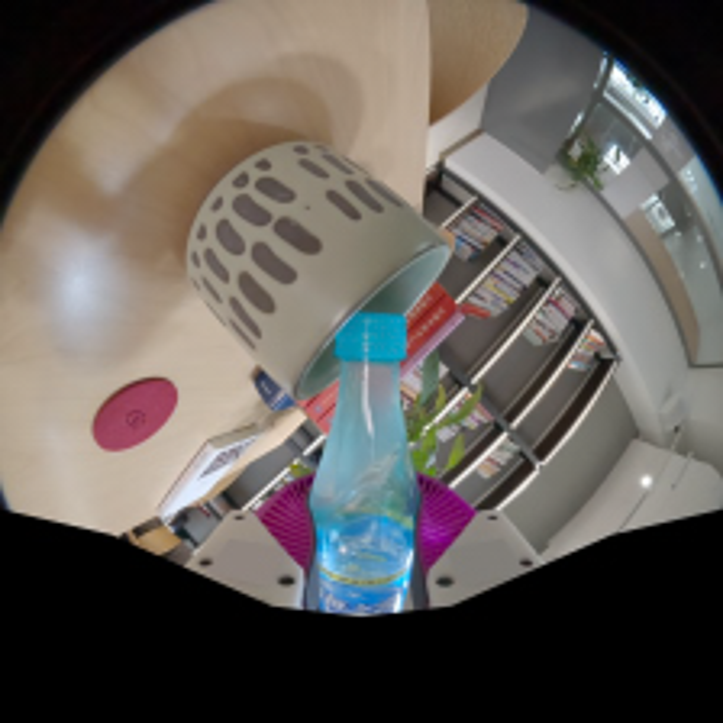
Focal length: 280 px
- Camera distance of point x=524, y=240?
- Maybe 1.63 m.
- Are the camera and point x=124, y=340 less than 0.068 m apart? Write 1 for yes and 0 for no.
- 0
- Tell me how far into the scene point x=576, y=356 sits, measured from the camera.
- Depth: 1.66 m.
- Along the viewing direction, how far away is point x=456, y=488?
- Somewhere near 1.94 m.
